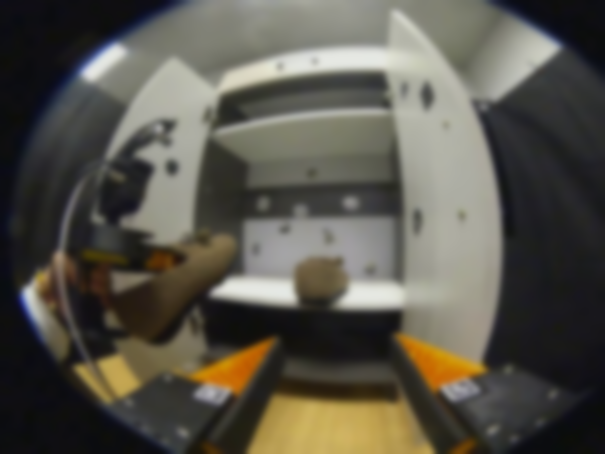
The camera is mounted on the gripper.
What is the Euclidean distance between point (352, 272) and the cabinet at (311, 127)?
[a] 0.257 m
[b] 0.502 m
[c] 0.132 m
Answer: b
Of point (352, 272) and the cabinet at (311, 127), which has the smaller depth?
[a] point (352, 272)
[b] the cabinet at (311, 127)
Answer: b
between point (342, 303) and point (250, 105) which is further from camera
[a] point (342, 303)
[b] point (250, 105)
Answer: b
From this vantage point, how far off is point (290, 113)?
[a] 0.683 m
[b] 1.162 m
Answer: a
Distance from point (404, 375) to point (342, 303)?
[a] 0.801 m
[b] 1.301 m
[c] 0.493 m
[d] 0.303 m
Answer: d
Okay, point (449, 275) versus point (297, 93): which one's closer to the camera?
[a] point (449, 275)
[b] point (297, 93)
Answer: a
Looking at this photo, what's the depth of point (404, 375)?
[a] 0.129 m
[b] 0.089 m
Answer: b
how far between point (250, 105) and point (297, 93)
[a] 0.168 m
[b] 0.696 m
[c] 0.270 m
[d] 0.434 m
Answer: a
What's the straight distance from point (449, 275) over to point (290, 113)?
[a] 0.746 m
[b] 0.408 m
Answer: a
